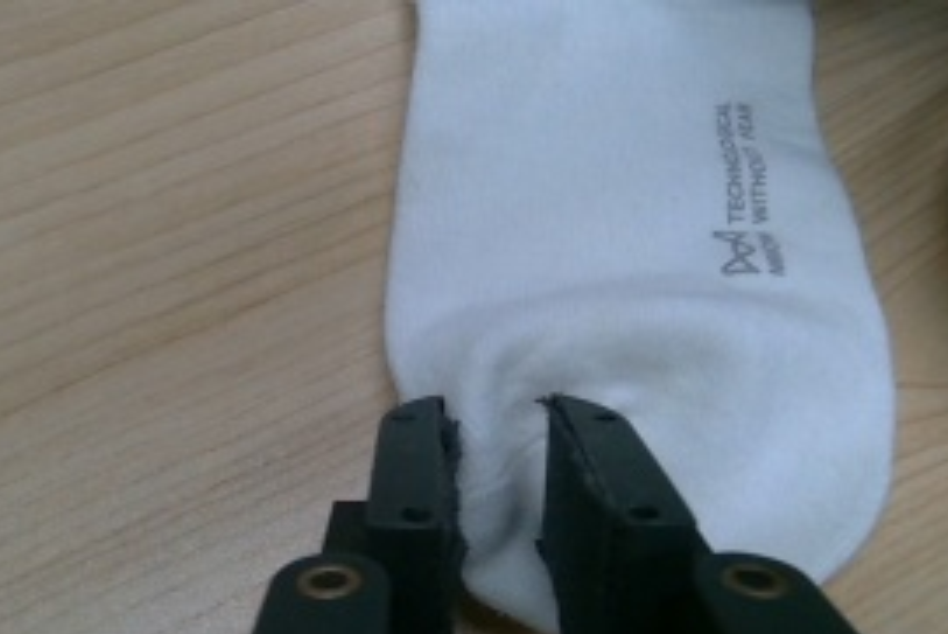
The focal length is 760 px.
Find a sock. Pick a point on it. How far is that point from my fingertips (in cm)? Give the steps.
Where the fingertips would meet: at (484, 471), depth ≈ 11.4 cm
Sock: at (627, 271), depth ≈ 12.2 cm
Forward = object depth - fingertip depth = 12.2 - 11.4 = 0.8 cm
Right of the fingertips ≈ 2.4 cm
Down from the fingertips ≈ -3.1 cm
Total distance = √(forward² + right² + down²) = √(0.8² + 2.4² + (-3.1)²) = 4.0 cm
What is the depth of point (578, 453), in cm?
8.0
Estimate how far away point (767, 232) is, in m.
0.13
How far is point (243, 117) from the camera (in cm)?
14.4
